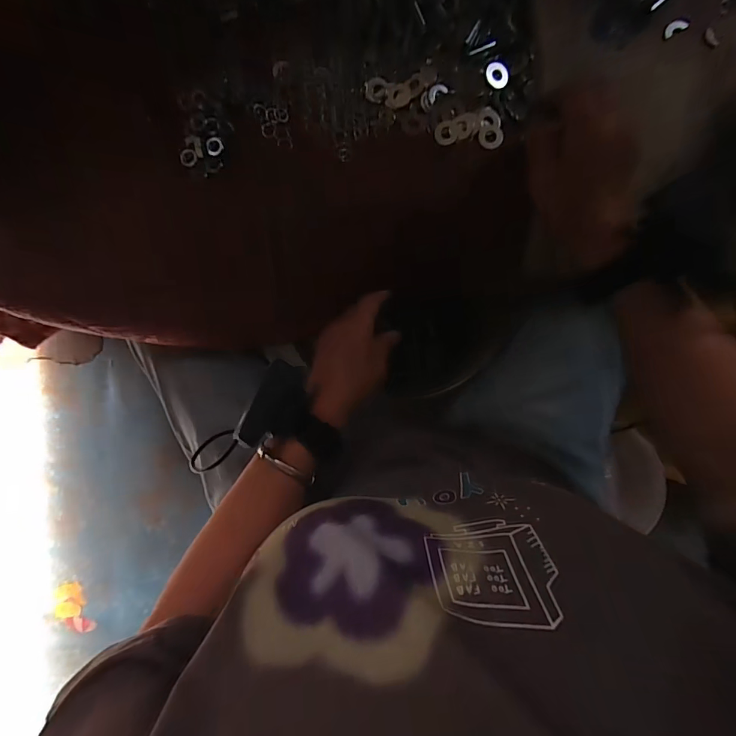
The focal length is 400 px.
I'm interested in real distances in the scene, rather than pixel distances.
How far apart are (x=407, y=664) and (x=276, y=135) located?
40.3cm

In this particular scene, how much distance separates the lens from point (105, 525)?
85.8cm

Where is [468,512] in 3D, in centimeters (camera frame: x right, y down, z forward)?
(6.3, 9.0, 25.1)

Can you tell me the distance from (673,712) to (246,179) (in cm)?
43.5

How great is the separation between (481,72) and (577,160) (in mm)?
148

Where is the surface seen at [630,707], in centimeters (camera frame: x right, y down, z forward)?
(9.5, 12.3, 14.6)

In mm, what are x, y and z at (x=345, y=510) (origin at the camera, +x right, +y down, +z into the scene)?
(-14, 91, 256)

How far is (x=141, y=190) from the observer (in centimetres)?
36.2

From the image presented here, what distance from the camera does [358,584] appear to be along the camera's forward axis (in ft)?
0.685

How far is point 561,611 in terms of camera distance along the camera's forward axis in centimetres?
18.8

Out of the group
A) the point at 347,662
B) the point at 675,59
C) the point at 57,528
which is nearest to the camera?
the point at 347,662

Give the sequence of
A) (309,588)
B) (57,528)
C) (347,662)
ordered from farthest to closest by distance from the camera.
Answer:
(57,528) > (309,588) > (347,662)

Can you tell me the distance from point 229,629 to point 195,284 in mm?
300

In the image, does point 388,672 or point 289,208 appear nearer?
point 388,672

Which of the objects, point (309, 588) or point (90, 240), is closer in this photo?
point (309, 588)

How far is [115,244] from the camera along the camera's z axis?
366mm

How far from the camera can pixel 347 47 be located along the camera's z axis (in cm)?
37.2

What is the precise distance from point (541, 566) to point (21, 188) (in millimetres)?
479

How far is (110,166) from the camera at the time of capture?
358 millimetres

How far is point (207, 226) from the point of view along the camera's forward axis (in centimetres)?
37.6

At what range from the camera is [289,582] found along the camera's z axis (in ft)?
0.738

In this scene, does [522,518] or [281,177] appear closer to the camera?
[522,518]

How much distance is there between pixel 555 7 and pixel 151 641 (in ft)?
1.877
